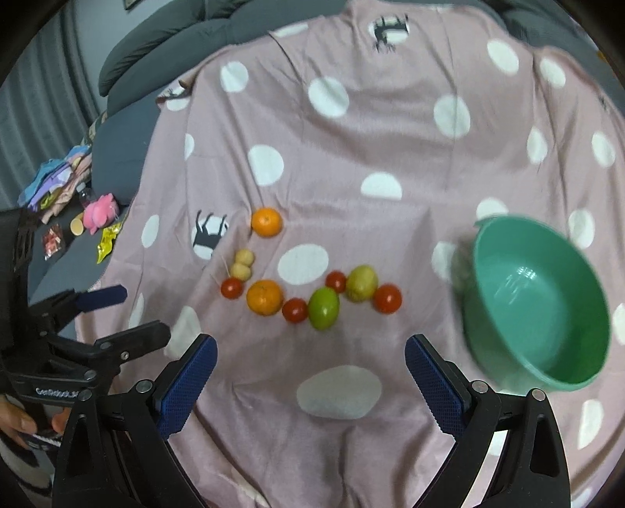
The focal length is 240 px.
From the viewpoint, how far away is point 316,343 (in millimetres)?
239

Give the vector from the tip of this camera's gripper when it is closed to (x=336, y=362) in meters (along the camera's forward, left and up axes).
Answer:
(0.089, -0.023, -0.054)

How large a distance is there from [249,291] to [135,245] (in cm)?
33.4

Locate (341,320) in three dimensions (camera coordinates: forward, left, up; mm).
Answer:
(253, -32, -56)

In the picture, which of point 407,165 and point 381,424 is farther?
point 407,165

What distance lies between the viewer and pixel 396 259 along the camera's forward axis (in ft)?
0.950

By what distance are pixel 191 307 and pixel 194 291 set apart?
23 millimetres

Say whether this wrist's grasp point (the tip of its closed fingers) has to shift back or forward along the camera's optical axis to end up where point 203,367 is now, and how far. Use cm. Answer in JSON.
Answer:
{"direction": "back", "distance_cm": 3.8}

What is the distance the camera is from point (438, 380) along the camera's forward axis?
0.074 meters

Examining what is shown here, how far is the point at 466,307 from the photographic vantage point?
0.621ft

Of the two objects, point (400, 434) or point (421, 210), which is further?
point (421, 210)

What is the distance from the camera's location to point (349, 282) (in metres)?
0.256

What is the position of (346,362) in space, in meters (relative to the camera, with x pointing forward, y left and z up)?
(0.216, -0.033, -0.090)

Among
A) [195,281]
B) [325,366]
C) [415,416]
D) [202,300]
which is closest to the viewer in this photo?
[415,416]

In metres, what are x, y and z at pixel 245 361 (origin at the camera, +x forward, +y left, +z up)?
(0.221, 0.066, -0.093)

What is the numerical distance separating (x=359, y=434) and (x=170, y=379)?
162mm

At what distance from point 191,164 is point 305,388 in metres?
0.393

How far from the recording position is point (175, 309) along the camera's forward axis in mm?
297

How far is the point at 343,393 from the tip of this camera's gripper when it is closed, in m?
0.084

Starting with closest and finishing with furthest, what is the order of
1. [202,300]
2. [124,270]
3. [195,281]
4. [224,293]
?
[202,300] → [224,293] → [195,281] → [124,270]

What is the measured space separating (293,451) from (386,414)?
8.7cm

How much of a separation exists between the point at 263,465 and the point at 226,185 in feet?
1.275

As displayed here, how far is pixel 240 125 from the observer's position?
1.154 ft

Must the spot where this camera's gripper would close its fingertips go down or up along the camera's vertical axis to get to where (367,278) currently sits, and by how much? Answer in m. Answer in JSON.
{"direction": "up", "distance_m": 0.025}

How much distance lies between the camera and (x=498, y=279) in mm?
234

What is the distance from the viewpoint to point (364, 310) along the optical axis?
0.835 ft

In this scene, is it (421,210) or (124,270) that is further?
(124,270)
